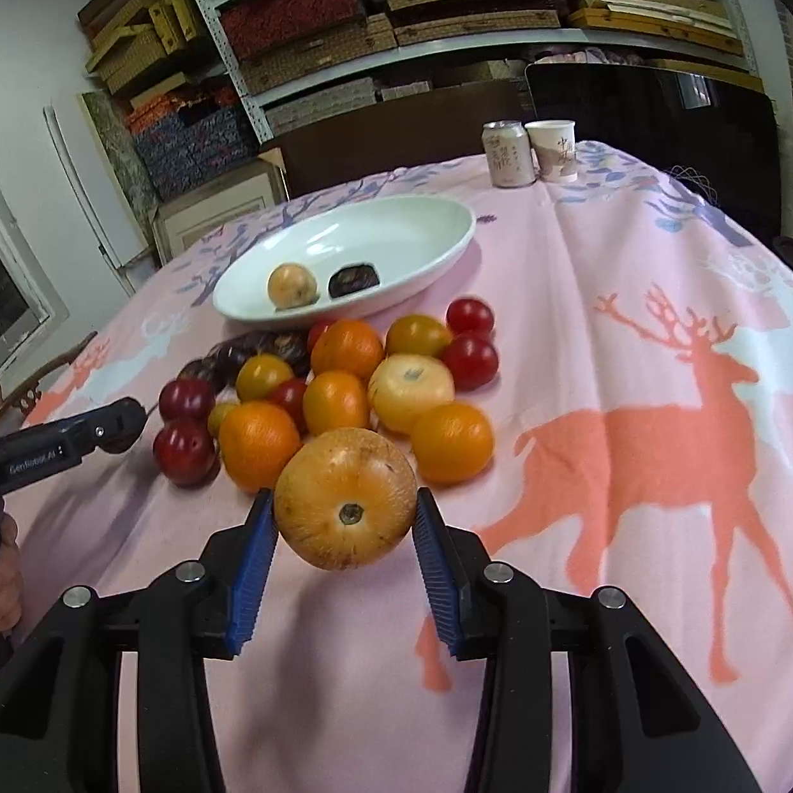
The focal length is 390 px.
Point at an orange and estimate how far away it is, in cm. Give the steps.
Position in the image: (260, 440)
Edges: (231, 478), (279, 407)
Apparent size = √((279 - 231)² + (478 - 407)²) = 86 px
Real size ≈ 4.3 cm
Depth = focal length · real size / apparent size = 390 · 4.3 / 86 = 19.5 cm
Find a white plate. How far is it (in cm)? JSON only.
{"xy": [413, 238], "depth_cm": 37.5}
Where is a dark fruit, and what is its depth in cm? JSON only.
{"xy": [182, 448], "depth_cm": 21.2}
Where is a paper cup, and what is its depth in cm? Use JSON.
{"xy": [551, 138], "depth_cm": 37.4}
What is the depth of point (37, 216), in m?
0.972
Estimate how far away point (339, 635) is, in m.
0.133
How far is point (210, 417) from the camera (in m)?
0.237
